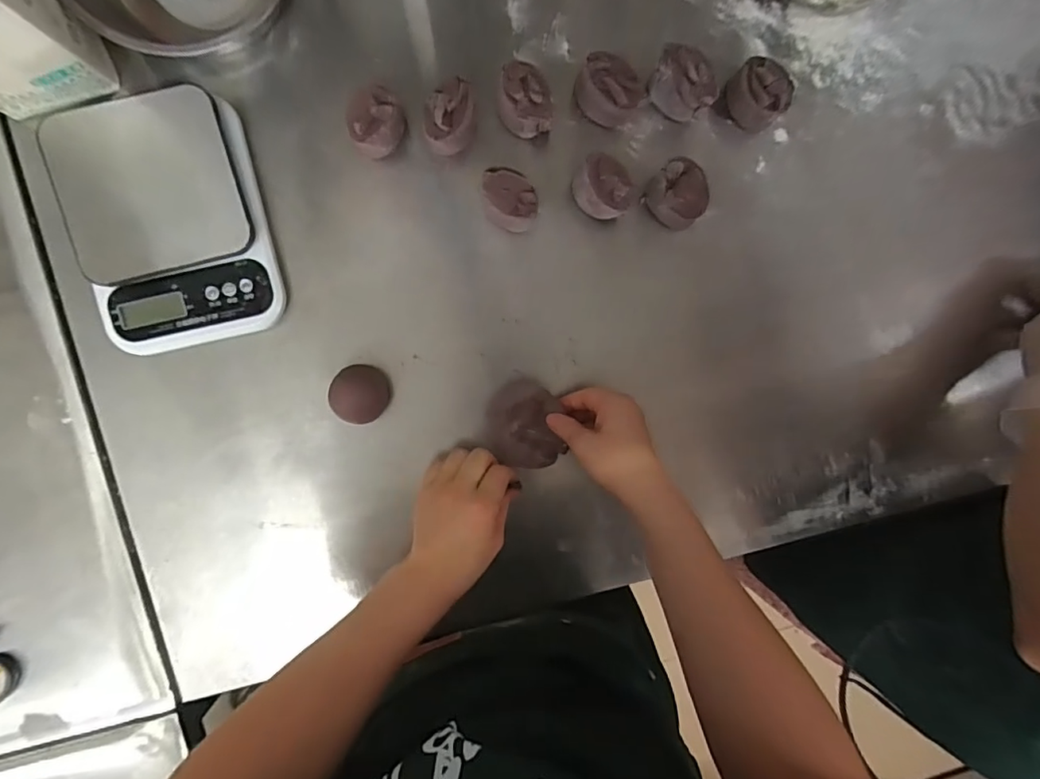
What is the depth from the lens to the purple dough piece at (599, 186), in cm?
44.7
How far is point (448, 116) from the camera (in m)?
0.42
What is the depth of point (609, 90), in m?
0.42
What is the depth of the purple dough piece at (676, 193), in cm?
45.4
